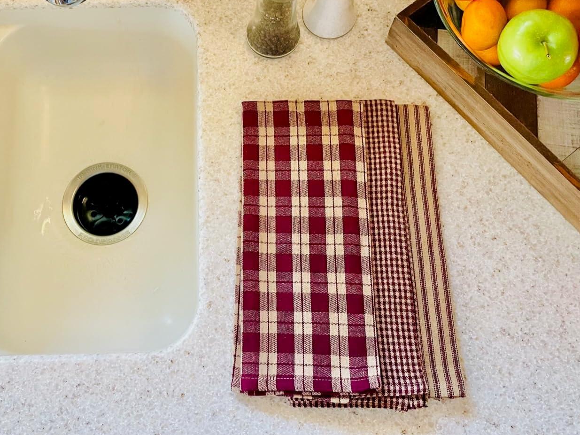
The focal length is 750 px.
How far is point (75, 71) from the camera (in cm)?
105.6
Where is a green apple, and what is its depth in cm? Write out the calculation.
Location: (538, 46)
Endpoints: (498, 57), (576, 35)
Apparent size = √((576 - 498)² + (57 - 35)²) = 81 px
Physical size ≈ 7.9 cm
Distance = focal length · physical size / apparent size = 750 · 7.9 / 81 = 73.1 cm
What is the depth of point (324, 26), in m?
0.887
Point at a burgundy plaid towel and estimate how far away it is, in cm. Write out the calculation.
Location: (387, 234)
Endpoints: (324, 103), (357, 406)
Apparent size = √((357 - 324)² + (406 - 103)²) = 305 px
Physical size ≈ 32.6 cm
Distance = focal length · physical size / apparent size = 750 · 32.6 / 305 = 80.2 cm
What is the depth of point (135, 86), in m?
1.067
